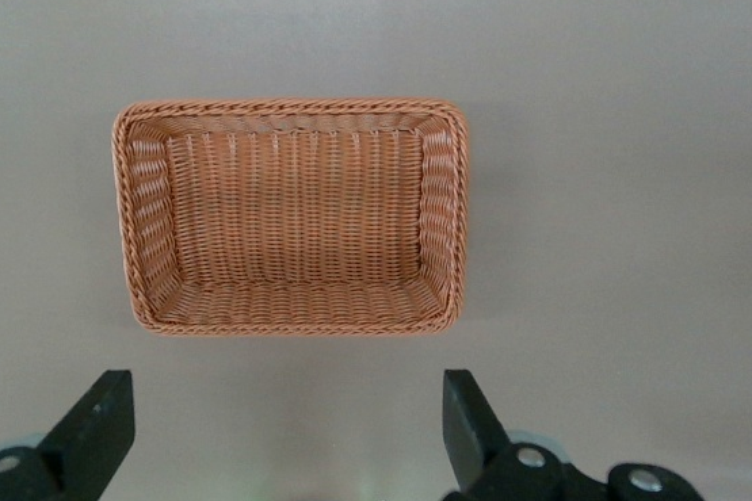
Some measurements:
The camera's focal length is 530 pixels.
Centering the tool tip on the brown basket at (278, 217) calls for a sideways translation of 3.9 centimetres left.
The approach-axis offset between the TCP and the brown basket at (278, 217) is 41.7 centimetres.
